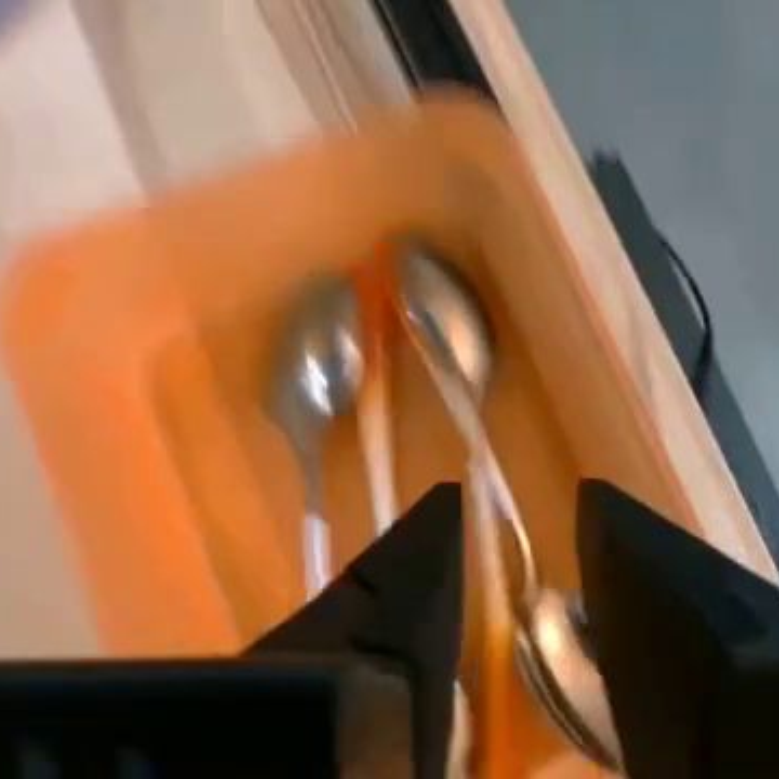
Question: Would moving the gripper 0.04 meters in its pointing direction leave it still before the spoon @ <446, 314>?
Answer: Yes.

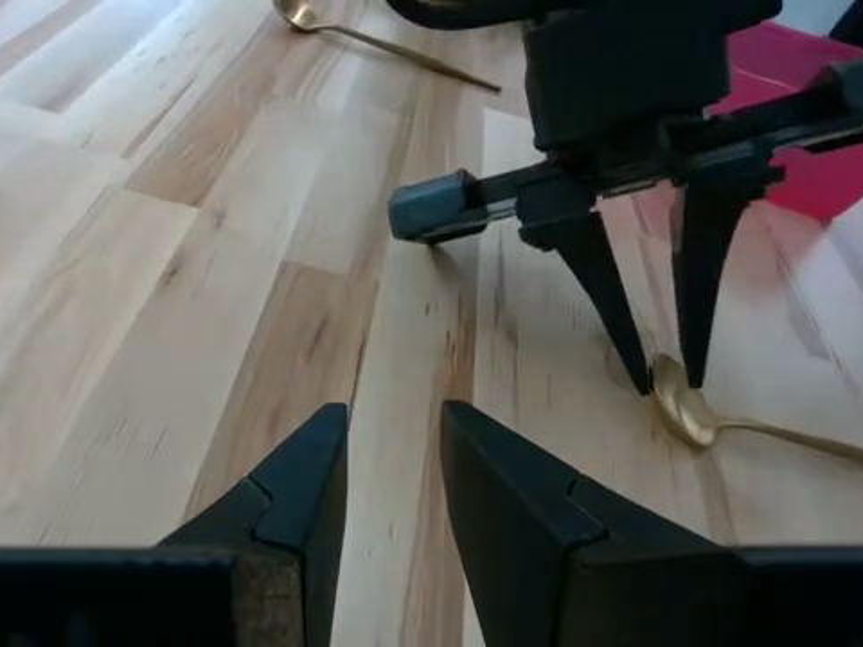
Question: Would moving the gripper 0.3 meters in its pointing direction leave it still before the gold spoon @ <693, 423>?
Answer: No.

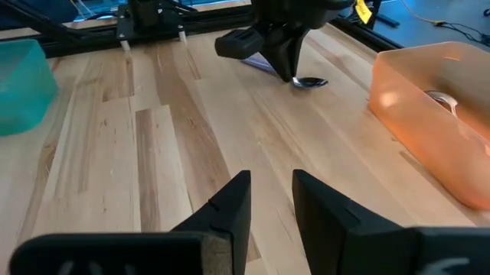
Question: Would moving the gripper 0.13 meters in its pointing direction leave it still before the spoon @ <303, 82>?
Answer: Yes.

